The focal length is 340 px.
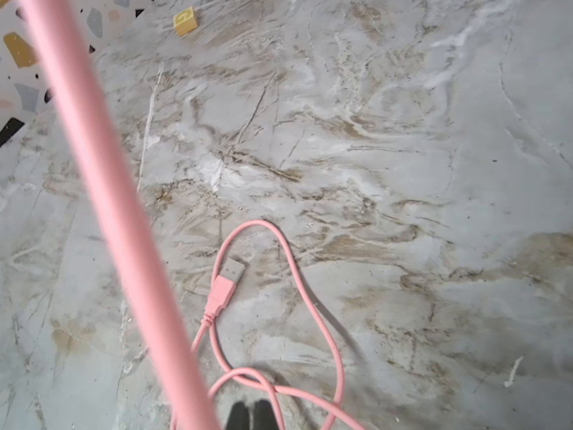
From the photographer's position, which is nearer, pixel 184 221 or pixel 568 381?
pixel 568 381

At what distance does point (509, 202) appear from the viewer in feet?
0.775

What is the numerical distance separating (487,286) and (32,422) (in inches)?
13.42

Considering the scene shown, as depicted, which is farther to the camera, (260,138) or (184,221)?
(260,138)

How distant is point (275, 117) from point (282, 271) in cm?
14.9

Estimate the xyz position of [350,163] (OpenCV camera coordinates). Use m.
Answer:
(0.049, -0.039, 0.284)

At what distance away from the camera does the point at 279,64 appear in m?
0.370

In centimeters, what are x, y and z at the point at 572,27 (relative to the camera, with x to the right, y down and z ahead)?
(21.4, -13.3, 28.8)

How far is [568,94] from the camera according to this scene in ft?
0.859

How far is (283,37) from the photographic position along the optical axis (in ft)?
1.283

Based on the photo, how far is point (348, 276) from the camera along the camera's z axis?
0.787ft

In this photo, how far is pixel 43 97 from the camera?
55.1cm

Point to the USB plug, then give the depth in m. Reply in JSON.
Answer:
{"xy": [227, 278], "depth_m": 0.262}

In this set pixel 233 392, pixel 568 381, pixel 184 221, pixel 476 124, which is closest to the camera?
pixel 568 381

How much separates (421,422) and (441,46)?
0.279m

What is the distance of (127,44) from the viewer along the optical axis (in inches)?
19.64

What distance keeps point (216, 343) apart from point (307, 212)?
115 mm

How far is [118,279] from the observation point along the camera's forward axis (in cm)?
29.4
